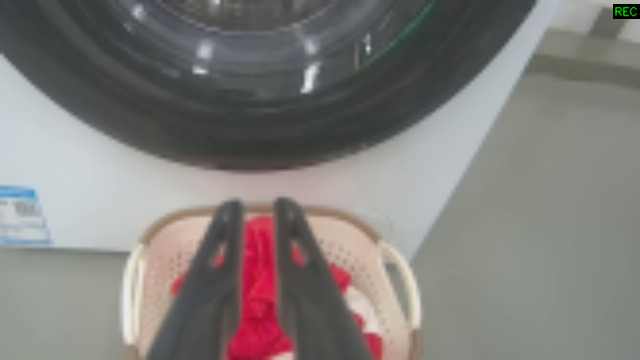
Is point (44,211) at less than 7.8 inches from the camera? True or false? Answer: False
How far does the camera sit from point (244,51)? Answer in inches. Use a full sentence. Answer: The distance from the camera to point (244,51) is 16.0 inches.
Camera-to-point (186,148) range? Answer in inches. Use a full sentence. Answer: Along the camera's viewing axis, point (186,148) is 16.4 inches out.
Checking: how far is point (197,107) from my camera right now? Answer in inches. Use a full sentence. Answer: The distance from the camera to point (197,107) is 15.4 inches.
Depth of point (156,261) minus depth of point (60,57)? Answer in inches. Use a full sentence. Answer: In this image, point (156,261) is behind point (60,57) by roughly 5.3 inches.
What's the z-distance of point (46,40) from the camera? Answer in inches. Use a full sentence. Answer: From where the picture was taken, point (46,40) is about 12.7 inches away.
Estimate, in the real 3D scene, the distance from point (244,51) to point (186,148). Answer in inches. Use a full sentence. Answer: The direct distance between point (244,51) and point (186,148) works out to 4.5 inches.
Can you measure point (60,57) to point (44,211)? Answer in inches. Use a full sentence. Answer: The distance of point (60,57) from point (44,211) is about 9.7 inches.
